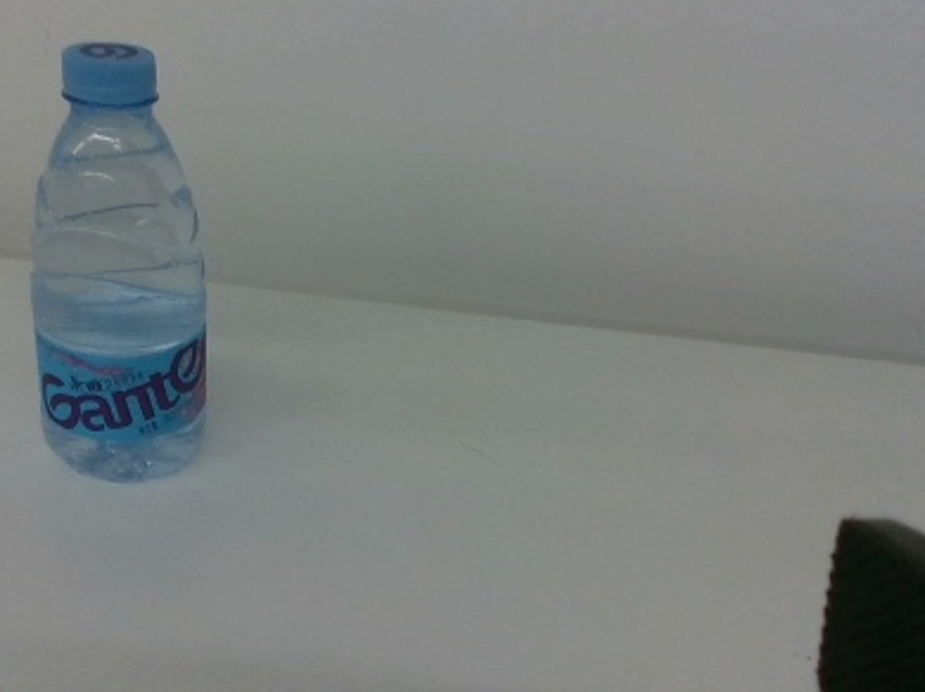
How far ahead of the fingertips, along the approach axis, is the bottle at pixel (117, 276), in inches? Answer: 10.6 inches
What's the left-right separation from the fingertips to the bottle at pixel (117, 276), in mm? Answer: 96 millimeters left
